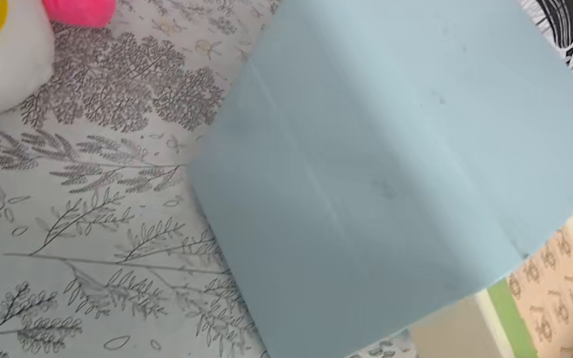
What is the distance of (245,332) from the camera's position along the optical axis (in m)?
0.273

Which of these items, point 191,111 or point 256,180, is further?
point 191,111

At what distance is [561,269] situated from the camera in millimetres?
232

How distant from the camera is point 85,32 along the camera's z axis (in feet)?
1.033

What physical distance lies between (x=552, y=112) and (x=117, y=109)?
25.1 centimetres

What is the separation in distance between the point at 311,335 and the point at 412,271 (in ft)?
0.261

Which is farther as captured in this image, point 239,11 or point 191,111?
point 239,11

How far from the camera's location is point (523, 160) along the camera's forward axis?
0.178 m

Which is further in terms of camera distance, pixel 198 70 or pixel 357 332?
pixel 198 70

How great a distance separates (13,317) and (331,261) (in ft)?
0.480

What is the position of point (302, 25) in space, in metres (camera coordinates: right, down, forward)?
(0.007, -0.057, 0.178)

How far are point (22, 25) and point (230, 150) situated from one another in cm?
11.1

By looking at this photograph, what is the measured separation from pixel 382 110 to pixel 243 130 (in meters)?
0.087

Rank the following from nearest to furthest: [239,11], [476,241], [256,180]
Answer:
1. [476,241]
2. [256,180]
3. [239,11]

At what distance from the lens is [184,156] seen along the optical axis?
0.306 metres

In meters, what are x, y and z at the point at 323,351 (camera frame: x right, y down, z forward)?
(0.019, 0.074, 0.226)

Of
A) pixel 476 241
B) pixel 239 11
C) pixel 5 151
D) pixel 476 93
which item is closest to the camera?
pixel 476 241

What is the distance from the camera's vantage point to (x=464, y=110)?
174 millimetres

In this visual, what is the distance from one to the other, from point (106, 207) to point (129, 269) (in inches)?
1.39

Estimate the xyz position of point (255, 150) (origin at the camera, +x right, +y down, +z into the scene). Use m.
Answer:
(-0.014, -0.014, 0.224)

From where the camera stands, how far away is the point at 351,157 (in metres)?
0.176

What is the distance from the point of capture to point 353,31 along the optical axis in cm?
16.9

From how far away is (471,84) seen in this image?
186 millimetres
